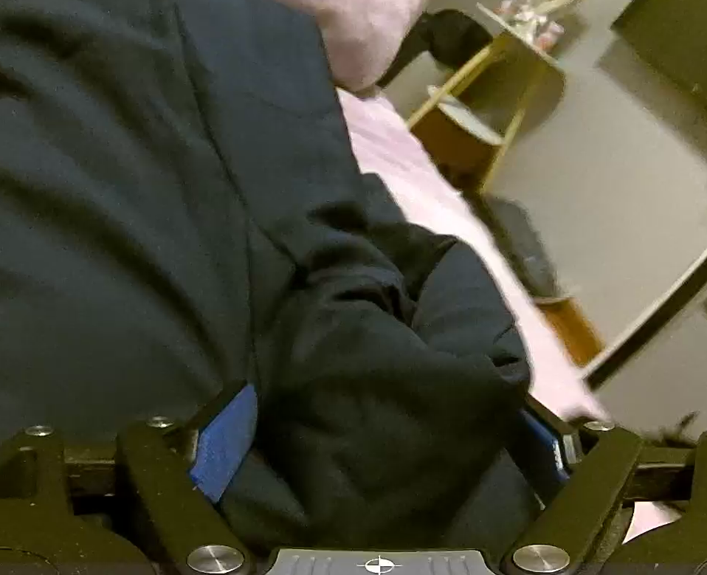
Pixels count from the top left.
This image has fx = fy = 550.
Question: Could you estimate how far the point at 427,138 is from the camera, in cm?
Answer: ~224.1 centimetres

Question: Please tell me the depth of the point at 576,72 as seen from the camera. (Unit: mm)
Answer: ~2023 millimetres

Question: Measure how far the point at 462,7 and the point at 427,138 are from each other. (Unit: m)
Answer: ~0.946 metres

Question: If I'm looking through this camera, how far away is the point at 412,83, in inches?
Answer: ~89.4 inches

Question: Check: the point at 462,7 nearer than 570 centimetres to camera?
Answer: yep

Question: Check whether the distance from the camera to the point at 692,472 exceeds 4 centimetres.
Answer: yep

